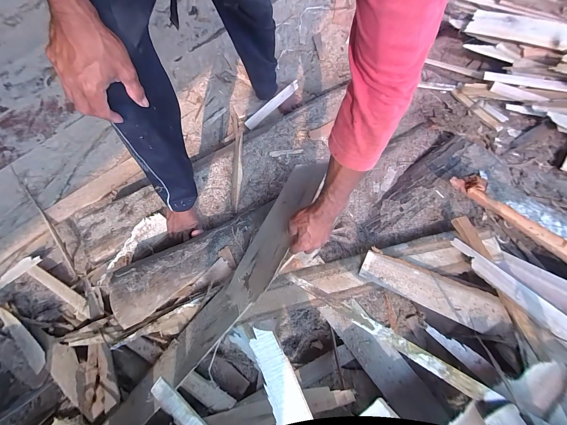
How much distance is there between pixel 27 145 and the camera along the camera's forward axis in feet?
3.29

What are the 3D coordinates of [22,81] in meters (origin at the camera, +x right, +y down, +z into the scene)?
(-1.086, -0.543, 1.047)

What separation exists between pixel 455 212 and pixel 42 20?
192.0 centimetres

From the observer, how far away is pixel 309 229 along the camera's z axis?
478mm

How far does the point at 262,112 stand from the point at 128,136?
0.65 m

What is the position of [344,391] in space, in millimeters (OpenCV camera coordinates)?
(109, 322, 453)

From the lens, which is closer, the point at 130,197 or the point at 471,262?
the point at 471,262

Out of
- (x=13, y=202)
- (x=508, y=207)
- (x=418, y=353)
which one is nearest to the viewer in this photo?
(x=418, y=353)

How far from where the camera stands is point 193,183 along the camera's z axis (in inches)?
27.32

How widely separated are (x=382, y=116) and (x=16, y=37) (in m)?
1.79

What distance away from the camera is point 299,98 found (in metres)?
1.12

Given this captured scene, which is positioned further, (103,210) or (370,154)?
(103,210)

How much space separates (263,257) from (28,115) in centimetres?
120.9

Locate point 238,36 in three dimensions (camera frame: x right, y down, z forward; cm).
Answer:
(-12.7, -49.9, 71.5)

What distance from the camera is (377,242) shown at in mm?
650

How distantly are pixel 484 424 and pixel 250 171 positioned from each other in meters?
0.77

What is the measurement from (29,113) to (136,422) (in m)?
1.23

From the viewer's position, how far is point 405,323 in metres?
0.57

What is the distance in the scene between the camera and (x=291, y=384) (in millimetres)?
369

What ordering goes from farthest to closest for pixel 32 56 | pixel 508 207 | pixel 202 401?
pixel 32 56 → pixel 508 207 → pixel 202 401

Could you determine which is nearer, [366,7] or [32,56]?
[366,7]

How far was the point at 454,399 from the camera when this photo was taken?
0.51m

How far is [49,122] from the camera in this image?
102.8 cm
